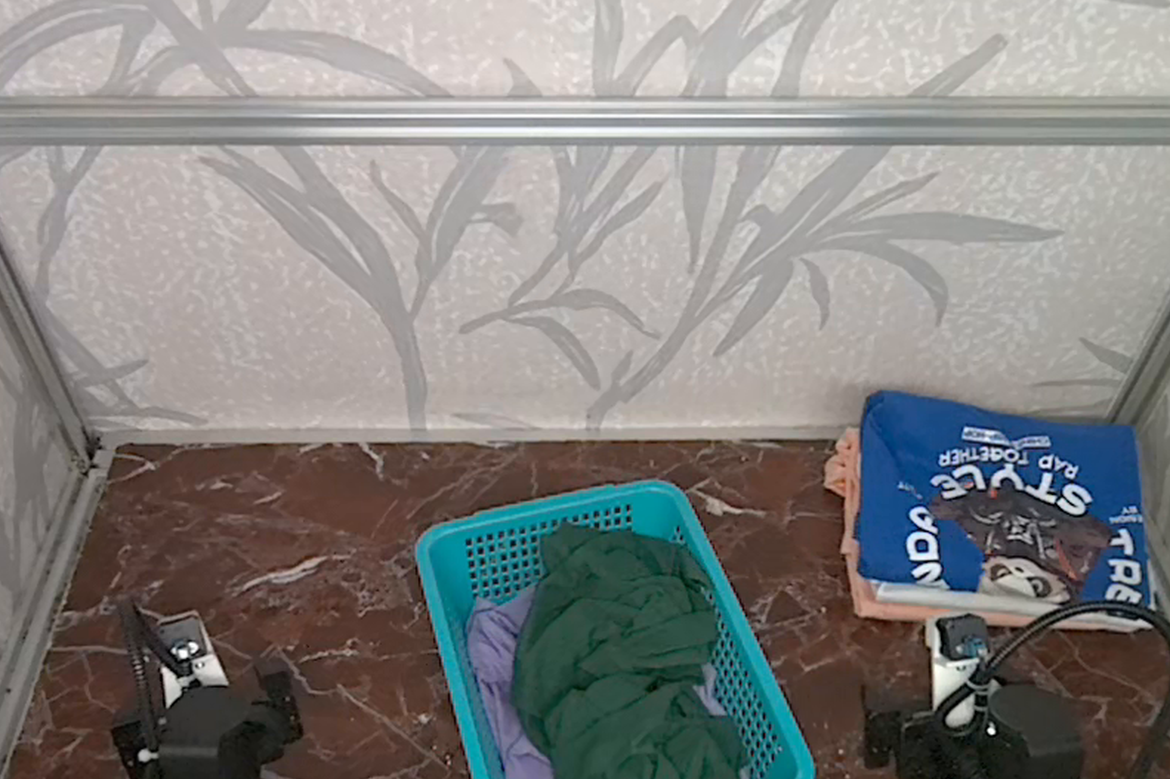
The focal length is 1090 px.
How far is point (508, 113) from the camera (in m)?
0.98
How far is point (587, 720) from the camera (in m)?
0.92
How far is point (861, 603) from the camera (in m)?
1.07
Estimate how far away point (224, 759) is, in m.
0.73
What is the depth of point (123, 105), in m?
0.97
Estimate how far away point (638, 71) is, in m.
0.96
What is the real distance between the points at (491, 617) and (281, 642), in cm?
20.9
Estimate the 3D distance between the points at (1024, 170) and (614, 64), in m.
0.41
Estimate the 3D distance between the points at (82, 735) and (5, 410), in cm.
37.7
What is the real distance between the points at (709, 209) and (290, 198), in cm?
40.7
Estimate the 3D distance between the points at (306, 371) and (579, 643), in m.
0.48
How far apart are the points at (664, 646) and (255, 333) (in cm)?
56.6
